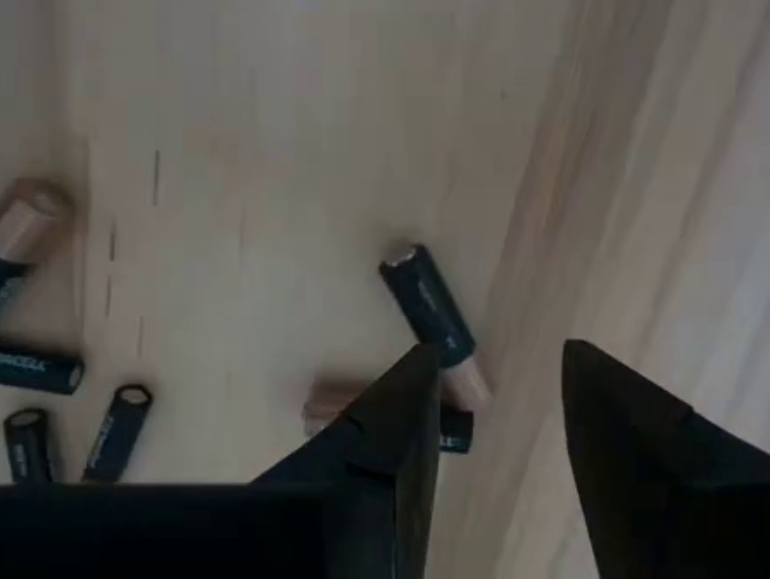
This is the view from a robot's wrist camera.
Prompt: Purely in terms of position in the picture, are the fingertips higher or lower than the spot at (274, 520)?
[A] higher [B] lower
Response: [A] higher

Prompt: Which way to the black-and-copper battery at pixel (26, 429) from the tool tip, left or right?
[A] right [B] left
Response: [B] left

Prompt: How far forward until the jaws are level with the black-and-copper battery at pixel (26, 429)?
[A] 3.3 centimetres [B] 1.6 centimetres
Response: [A] 3.3 centimetres

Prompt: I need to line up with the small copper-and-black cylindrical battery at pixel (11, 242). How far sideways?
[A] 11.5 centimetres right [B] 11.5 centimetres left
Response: [B] 11.5 centimetres left

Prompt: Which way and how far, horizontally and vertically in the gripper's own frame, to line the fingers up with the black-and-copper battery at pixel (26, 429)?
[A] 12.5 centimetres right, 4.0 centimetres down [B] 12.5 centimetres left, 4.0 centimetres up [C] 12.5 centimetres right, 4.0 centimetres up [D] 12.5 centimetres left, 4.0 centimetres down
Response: [D] 12.5 centimetres left, 4.0 centimetres down

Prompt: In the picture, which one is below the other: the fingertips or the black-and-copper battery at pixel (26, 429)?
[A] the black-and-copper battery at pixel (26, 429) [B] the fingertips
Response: [A] the black-and-copper battery at pixel (26, 429)

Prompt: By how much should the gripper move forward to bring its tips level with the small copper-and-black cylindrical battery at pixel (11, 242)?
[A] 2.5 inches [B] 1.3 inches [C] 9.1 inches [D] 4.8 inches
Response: [B] 1.3 inches

